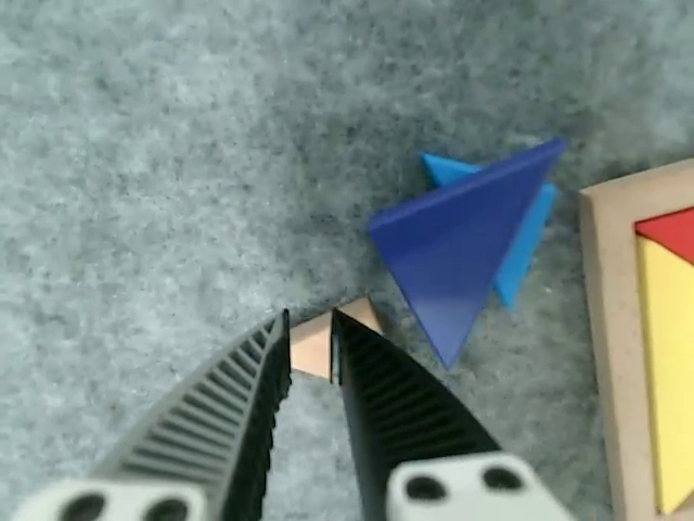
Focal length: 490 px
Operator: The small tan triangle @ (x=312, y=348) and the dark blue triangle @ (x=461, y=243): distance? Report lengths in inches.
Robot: ~1.9 inches.
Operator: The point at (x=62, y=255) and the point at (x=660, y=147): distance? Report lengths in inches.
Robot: ~6.3 inches.
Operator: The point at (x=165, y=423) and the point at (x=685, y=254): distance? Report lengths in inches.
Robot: ~5.1 inches.
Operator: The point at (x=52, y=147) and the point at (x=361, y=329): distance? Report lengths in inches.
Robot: ~3.5 inches.
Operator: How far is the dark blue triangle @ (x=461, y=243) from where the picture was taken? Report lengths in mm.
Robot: ~115 millimetres.
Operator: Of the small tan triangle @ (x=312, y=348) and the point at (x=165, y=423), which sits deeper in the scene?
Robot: The small tan triangle @ (x=312, y=348).
